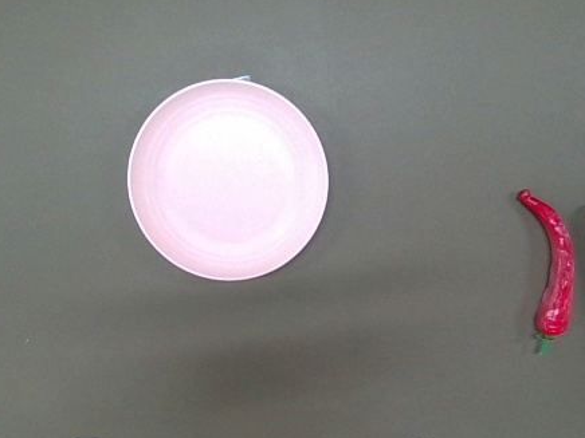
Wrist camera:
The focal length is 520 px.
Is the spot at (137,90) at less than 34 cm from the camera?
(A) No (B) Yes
(A)
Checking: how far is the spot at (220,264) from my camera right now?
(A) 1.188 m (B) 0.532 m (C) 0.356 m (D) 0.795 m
(B)
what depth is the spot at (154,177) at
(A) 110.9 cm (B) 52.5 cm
(B)
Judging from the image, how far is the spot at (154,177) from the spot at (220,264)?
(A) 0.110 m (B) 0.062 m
(A)
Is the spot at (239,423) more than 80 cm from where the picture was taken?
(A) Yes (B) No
(B)
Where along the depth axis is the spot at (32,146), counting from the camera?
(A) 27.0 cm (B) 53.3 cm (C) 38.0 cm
(B)
